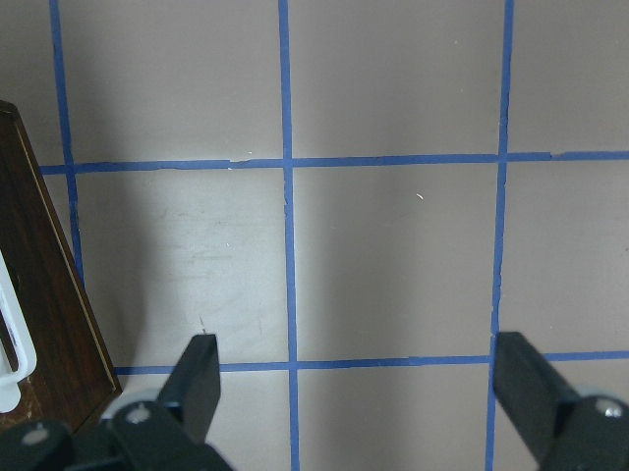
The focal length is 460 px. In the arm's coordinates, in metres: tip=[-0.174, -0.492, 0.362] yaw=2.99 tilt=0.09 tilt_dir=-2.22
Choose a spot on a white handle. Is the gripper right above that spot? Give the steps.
White handle: pixel (10, 306)
Spot straight below the gripper: (326, 228)
Offset right in the picture ≈ -0.246 m
Offset up in the picture ≈ -0.037 m
Picture right, in the arm's axes = (cos(yaw), sin(yaw)) = (cos(2.99), sin(2.99)) = (-0.989, 0.151)
Picture up, in the arm's axes = (-sin(yaw), cos(yaw)) = (-0.151, -0.989)
Move = offset right * picture right + offset up * picture up = -0.246 * (-0.989, 0.151) + (-0.037) * (-0.151, -0.989) = (0.249, -0.001) m
New position = tip + move = (-0.174, -0.492) + (0.249, -0.001) = (0.075, -0.493) m
Length of the move = sqrt(0.249^2 + (-0.001)^2) = 0.249 m
Lined up (within 0.02 m)? 0.249 >= 0.02, so no
